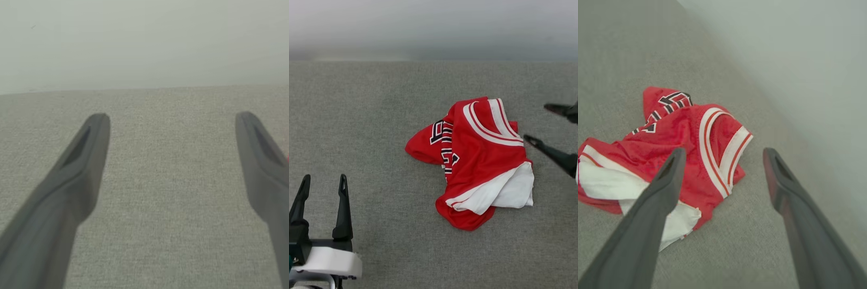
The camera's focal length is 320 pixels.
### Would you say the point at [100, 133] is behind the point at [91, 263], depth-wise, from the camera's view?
No

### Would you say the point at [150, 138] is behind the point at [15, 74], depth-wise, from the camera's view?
No

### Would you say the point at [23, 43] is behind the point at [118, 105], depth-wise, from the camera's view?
Yes

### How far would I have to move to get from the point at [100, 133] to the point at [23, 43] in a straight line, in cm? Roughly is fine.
64cm

